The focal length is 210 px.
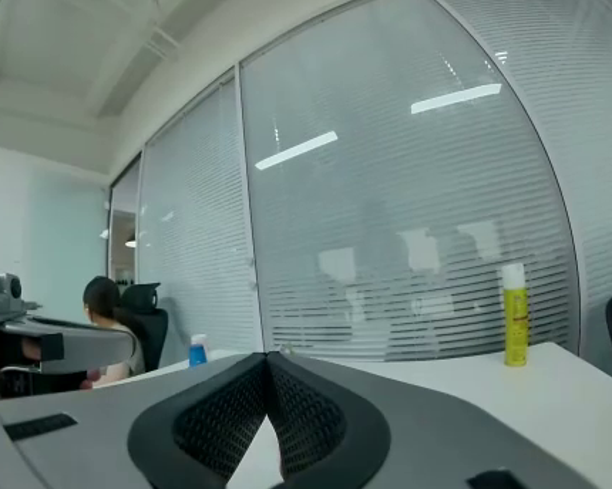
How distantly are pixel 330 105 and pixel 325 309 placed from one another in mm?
750

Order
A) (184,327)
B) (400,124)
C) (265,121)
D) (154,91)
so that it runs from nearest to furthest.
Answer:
(400,124) < (265,121) < (184,327) < (154,91)

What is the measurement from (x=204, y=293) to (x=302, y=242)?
562mm

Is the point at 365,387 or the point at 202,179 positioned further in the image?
the point at 202,179

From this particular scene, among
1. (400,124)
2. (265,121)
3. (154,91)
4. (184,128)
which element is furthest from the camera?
(154,91)

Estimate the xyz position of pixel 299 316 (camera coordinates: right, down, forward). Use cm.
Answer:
(-1.9, 25.4, 73.9)

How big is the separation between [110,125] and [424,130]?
3.284 m

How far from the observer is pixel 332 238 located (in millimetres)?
715

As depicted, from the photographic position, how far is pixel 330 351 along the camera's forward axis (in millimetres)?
681

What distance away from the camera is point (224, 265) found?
0.903 metres

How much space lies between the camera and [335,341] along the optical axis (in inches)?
26.70

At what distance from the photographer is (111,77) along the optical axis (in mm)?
1380

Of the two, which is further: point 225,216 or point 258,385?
point 225,216

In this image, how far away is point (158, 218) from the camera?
46.96 inches

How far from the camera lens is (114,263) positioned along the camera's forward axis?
1605mm

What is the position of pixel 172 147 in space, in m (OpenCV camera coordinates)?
(-0.886, -0.672, 1.217)

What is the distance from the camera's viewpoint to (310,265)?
739 mm

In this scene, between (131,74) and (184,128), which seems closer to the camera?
(184,128)

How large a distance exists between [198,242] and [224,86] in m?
0.951

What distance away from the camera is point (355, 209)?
0.691 metres

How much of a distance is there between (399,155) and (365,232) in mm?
269

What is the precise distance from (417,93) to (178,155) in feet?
4.313

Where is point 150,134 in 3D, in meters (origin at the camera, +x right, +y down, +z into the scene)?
(-1.251, -0.922, 1.374)
